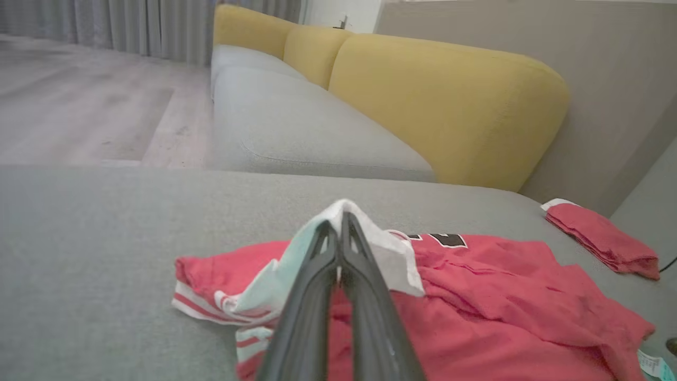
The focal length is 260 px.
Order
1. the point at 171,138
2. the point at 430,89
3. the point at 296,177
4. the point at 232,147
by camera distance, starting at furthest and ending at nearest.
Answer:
the point at 171,138 > the point at 430,89 > the point at 232,147 > the point at 296,177

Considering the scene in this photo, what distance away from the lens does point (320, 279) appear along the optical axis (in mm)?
74

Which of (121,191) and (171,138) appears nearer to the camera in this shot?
(121,191)

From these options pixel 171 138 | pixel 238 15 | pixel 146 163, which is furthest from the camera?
pixel 238 15

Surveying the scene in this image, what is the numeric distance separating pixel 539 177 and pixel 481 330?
33.06 inches

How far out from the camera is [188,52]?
113.76 inches

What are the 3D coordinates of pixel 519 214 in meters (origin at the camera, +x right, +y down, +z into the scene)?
(0.329, 0.024, 0.460)

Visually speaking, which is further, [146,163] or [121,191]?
[146,163]

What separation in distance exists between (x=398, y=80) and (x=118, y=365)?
41.73 inches

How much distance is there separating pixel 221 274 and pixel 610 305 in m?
0.392

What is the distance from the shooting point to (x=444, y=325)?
0.176 meters

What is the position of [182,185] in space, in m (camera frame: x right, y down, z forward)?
(-0.175, -0.018, 0.288)

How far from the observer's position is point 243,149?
0.530 meters

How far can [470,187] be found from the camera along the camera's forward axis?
0.562 meters

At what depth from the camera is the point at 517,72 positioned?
621 millimetres

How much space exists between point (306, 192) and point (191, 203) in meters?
0.133

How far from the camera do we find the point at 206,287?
0.523 feet

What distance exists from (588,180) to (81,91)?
237.6 cm

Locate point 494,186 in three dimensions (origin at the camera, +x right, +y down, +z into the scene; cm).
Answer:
(46.8, -4.5, 76.1)

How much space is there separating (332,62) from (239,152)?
1.235 metres

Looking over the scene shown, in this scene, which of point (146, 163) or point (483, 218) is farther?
point (146, 163)

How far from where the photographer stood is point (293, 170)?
1.736 feet

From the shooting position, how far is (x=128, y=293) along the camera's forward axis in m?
0.163
